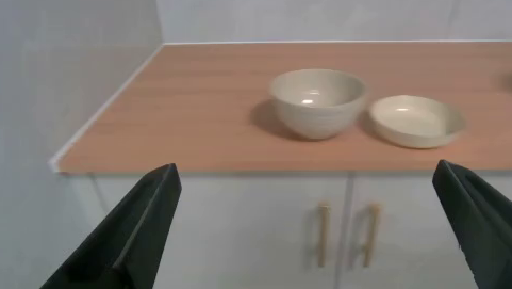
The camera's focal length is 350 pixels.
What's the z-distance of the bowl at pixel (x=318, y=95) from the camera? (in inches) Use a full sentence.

The camera is separated from the bowl at pixel (x=318, y=95) by 22.7 in.

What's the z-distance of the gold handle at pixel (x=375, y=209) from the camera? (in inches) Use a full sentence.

The camera is separated from the gold handle at pixel (x=375, y=209) by 20.9 in.

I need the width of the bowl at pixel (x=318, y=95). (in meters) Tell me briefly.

The width of the bowl at pixel (x=318, y=95) is 0.127 m.

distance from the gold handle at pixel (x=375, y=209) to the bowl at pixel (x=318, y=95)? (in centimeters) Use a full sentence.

The gold handle at pixel (x=375, y=209) and the bowl at pixel (x=318, y=95) sit about 21.0 cm from each other.

